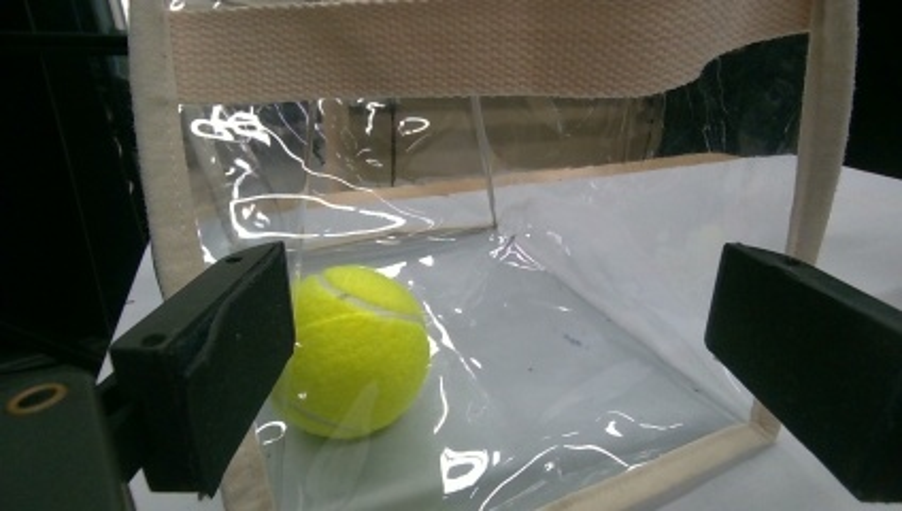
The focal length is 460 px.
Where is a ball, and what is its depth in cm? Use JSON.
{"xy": [358, 352], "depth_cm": 17.8}
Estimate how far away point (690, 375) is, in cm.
23.9
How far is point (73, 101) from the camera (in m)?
1.093
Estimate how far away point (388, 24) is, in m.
0.115
